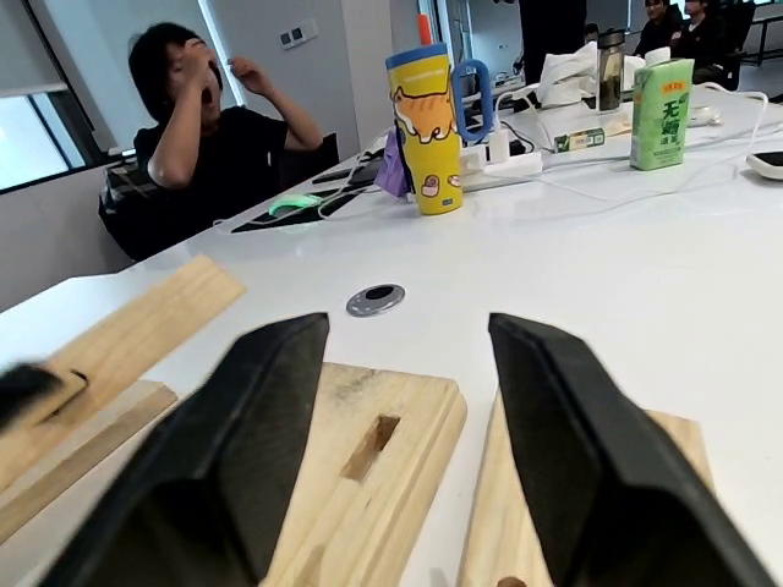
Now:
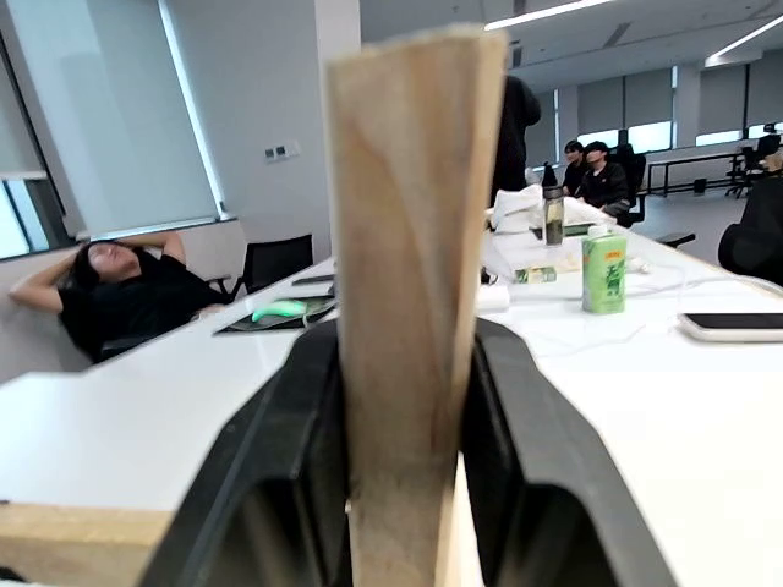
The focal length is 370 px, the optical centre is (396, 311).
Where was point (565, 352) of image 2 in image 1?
[600, 208]
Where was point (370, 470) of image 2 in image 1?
moved
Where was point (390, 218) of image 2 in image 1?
moved
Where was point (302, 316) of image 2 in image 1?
[318, 206]
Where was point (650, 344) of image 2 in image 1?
[707, 191]
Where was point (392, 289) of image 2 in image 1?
moved
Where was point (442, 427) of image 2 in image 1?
moved
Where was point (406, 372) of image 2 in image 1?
moved
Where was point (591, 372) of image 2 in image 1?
[627, 224]
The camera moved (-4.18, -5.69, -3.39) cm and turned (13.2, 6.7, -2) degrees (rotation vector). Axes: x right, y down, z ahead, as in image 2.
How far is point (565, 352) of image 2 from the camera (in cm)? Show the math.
In image 1: (600, 208)
Lens distortion: small
With the camera's turn undone = (600, 208) rotated by (-13.2, -6.7, 2) degrees = (543, 305)
Disparity in y = 305 - 352 = -47 px
Pixels from centre = 305 - 311 = -6 px
Depth = (focal length * move down - pixels from centre * move ahead) / disparity = (370 * (-5.69) - (-6) * (-3.39)) / (-47) = (-2105.3 - 20.34) / (-47) = -2125.64 / (-47) = 45.2 cm
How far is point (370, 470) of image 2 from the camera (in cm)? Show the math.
In image 1: it moved, so can't triangulate
Depth by eye ~ 7.4 cm
